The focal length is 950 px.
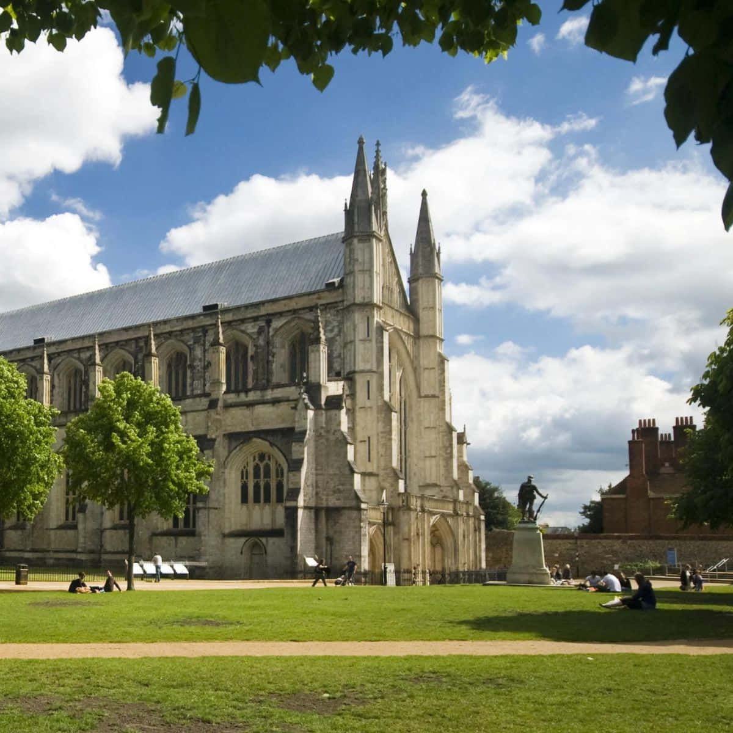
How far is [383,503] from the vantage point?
43.5 metres

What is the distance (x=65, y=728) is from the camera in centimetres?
870

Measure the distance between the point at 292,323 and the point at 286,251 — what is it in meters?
7.73

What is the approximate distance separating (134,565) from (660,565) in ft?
91.1

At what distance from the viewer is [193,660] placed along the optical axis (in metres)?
13.1

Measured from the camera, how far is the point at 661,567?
50562 millimetres

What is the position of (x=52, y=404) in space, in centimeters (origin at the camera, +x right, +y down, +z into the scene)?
(-1913, 229, 5753)

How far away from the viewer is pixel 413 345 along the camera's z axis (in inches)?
2025

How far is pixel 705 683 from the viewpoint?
1134 cm

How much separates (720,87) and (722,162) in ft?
0.86

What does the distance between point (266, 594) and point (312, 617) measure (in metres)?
7.87

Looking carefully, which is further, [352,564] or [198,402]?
[198,402]

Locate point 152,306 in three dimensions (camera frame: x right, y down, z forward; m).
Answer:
(-13.16, -3.70, 58.12)

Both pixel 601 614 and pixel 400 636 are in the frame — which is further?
pixel 601 614

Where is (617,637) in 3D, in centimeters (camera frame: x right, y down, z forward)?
(438, 472, 1647)

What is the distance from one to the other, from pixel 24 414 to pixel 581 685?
26467 millimetres

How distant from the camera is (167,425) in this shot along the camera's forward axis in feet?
114

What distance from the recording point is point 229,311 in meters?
51.2

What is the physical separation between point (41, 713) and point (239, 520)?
34215 mm

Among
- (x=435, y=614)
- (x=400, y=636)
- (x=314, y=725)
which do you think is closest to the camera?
(x=314, y=725)

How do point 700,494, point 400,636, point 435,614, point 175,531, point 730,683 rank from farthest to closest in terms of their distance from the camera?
point 175,531 > point 700,494 > point 435,614 > point 400,636 > point 730,683

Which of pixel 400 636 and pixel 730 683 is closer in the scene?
pixel 730 683

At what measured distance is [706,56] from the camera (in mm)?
2691
